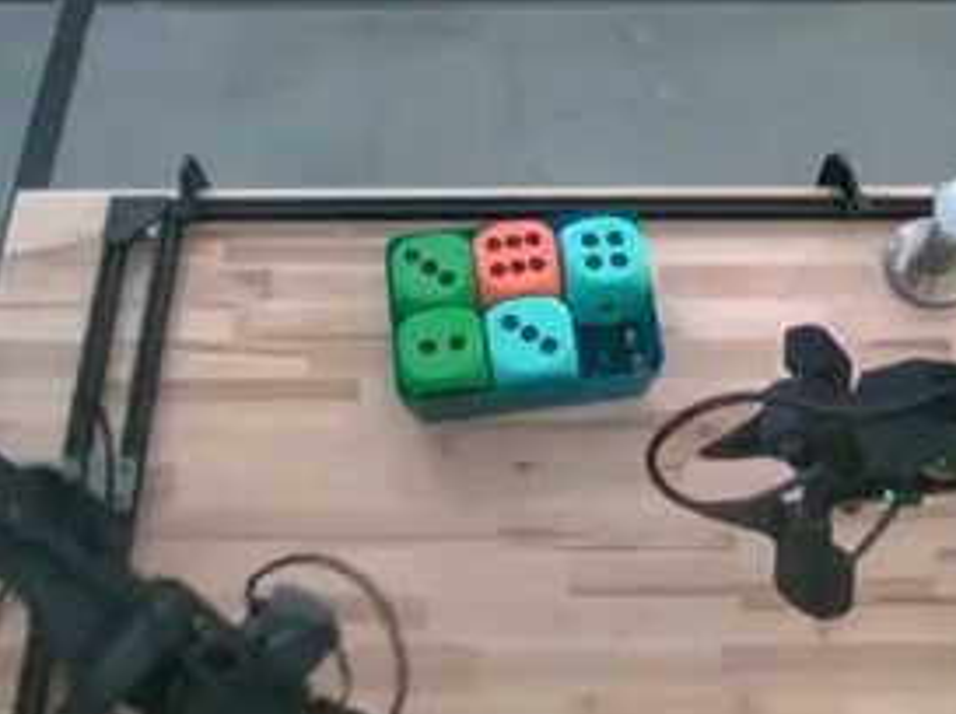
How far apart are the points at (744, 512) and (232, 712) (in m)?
0.335
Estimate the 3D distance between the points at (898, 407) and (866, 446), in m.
0.082
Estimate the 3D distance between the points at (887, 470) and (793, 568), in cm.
8.1
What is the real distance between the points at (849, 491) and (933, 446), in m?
0.117
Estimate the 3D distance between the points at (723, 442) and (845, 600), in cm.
13.7
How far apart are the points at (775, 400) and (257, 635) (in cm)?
38.0
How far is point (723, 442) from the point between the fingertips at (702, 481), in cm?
3.1
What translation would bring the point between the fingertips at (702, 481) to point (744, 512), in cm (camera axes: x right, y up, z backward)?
2.1, -1.5, 4.8
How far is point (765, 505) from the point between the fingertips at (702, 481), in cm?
7.7
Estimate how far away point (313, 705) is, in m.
0.762
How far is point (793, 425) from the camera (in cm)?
64.9
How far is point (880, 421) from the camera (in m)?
0.602
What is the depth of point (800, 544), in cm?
67.0
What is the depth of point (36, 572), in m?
0.614
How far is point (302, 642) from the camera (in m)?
0.746
